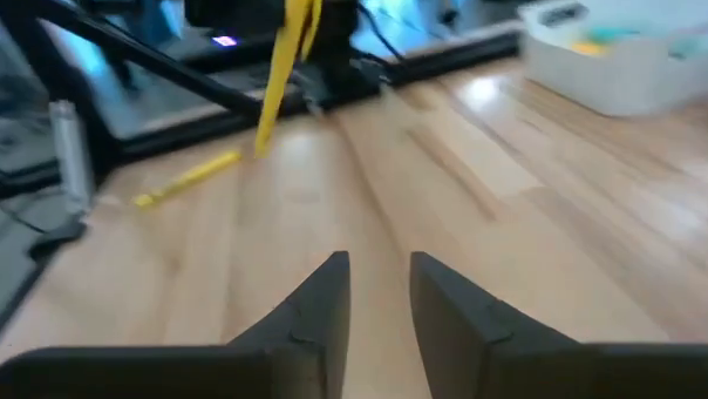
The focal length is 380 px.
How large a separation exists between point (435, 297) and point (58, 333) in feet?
1.11

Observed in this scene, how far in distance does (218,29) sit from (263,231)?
0.18 m

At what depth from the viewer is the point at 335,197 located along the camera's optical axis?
0.37 meters

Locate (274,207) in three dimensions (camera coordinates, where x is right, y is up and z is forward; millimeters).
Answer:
(-79, -8, 377)

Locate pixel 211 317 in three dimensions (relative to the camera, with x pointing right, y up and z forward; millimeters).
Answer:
(-104, -86, 274)

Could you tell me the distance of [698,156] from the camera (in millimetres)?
309

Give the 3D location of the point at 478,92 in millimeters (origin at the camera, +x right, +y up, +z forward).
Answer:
(162, 140, 499)

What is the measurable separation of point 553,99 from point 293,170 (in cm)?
30.9

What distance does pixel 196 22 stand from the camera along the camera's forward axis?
0.23m

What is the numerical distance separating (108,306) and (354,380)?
222mm

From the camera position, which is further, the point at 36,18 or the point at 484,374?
the point at 36,18

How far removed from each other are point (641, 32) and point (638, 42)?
0.540 ft

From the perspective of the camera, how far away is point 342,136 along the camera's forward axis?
473 mm

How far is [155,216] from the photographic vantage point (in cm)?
41.1

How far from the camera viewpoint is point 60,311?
313mm

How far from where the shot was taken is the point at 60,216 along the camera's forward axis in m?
0.46

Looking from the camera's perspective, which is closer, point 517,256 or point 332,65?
point 517,256

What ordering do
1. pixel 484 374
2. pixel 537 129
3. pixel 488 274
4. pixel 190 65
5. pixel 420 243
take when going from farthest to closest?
pixel 190 65 > pixel 537 129 > pixel 420 243 > pixel 488 274 > pixel 484 374

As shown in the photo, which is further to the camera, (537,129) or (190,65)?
(190,65)

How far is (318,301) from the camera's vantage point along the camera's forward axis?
7.2 centimetres

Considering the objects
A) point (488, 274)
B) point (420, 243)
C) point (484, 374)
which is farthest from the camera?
point (420, 243)

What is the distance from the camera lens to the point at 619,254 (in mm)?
248

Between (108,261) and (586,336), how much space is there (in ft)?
1.30
